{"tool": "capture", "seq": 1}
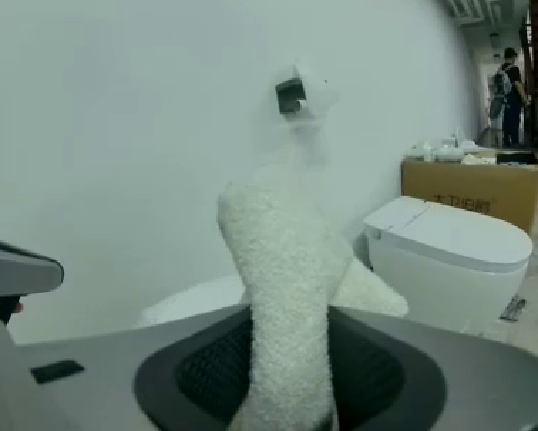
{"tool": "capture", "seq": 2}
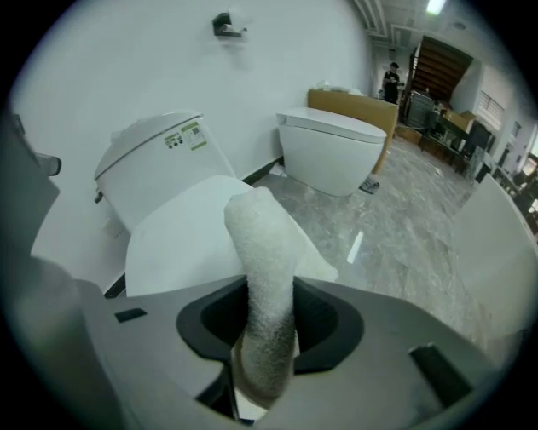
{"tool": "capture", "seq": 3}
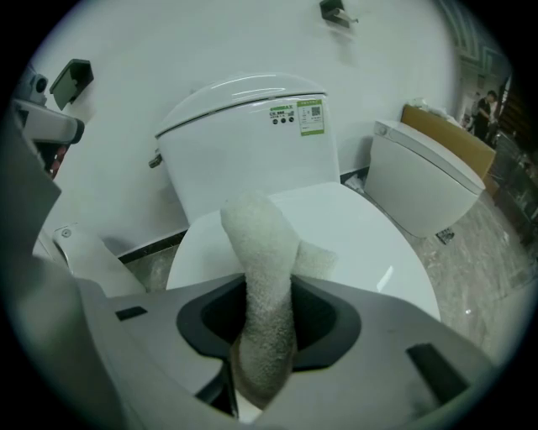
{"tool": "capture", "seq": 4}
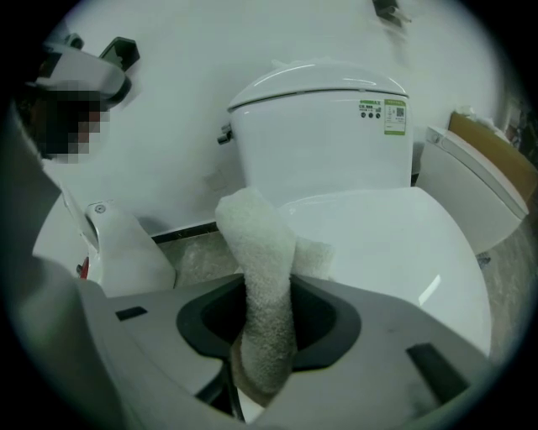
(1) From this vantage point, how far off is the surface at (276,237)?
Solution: That's 0.099 meters.
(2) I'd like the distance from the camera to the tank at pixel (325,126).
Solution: Somewhere near 0.191 meters.
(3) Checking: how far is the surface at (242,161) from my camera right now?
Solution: Somewhere near 0.228 meters.
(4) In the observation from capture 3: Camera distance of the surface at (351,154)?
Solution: I'd estimate 0.747 meters.
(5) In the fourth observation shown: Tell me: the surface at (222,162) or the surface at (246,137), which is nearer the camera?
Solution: The surface at (246,137) sits closer.
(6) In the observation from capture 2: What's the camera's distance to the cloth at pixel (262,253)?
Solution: I'd say 0.097 meters.
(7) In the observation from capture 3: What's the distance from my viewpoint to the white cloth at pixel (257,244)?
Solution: The white cloth at pixel (257,244) sits about 0.098 meters away.
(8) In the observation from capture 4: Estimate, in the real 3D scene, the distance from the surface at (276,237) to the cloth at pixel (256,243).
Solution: roughly 0.017 meters
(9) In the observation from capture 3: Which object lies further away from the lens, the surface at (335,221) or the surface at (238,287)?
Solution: My answer is the surface at (335,221).
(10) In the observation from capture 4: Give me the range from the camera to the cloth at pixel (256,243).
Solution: Roughly 0.097 meters.
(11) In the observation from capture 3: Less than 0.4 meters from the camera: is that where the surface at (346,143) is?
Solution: nope
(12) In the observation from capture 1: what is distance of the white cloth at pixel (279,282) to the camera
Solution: 0.094 meters, roughly.
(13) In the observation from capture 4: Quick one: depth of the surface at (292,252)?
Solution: Close to 0.099 meters.
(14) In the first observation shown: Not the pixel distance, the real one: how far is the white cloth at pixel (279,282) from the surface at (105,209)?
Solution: Looks like 0.606 meters.
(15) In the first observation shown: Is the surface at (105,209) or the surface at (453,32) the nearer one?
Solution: That's the surface at (105,209).
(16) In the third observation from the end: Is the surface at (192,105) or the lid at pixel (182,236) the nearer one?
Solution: The nearer one is the lid at pixel (182,236).
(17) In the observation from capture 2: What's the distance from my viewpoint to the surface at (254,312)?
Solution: The depth is 0.084 meters.
